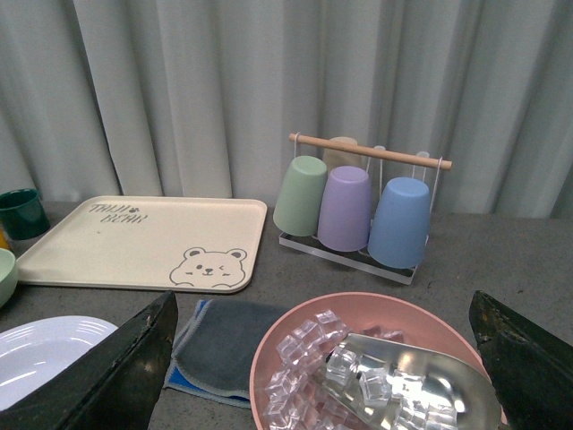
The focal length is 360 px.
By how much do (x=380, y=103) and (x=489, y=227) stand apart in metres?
0.316

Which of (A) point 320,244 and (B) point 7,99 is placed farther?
(B) point 7,99

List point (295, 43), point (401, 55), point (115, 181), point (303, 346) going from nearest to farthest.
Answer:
point (303, 346) → point (295, 43) → point (401, 55) → point (115, 181)

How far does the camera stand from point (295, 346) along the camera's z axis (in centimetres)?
34.3

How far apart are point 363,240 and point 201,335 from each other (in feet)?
0.829

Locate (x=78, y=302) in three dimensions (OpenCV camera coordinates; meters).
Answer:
(-0.299, 0.119, 0.506)

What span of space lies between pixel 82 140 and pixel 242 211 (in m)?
0.335

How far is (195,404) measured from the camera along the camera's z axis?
37.2cm

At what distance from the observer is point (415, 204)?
0.440 metres

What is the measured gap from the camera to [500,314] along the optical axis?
0.087 meters

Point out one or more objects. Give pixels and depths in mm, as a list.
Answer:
- cup rack (372, 152): 545 mm
- pink ice bowl (411, 313): 355 mm

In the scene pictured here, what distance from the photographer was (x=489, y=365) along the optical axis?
0.091 m

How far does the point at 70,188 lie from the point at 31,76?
23.8cm

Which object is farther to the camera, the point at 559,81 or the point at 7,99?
the point at 7,99

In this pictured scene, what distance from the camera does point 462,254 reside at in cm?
60.1

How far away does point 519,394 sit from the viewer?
0.082 meters

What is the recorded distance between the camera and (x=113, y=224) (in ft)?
2.230

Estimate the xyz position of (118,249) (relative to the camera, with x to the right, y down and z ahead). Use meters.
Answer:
(-0.289, 0.052, 0.609)
